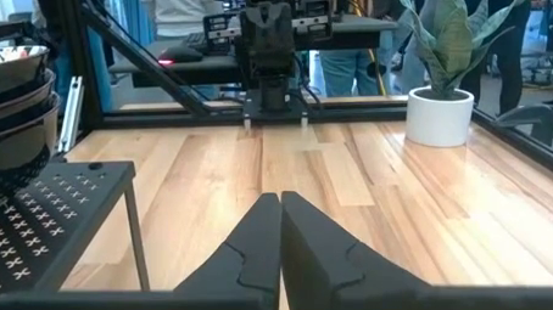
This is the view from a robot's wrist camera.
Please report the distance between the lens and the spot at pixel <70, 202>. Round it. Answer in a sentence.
Looking through the camera, the spot at pixel <70, 202> is about 21 centimeters away.
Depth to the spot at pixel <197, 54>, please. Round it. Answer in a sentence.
Looking through the camera, the spot at pixel <197, 54> is about 106 centimeters away.
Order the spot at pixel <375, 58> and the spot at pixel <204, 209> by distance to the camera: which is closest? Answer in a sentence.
In the depth comparison of the spot at pixel <375, 58> and the spot at pixel <204, 209>, the closer one is the spot at pixel <204, 209>.
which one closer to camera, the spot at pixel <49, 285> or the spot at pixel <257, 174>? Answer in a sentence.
For the spot at pixel <49, 285> versus the spot at pixel <257, 174>, closer to the camera is the spot at pixel <49, 285>.
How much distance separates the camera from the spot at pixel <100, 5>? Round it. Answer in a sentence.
The depth at the spot at pixel <100, 5> is 69 centimeters.
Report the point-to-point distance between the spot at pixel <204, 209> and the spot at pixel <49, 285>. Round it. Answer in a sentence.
Going straight from the spot at pixel <204, 209> to the spot at pixel <49, 285> covers 31 centimeters.
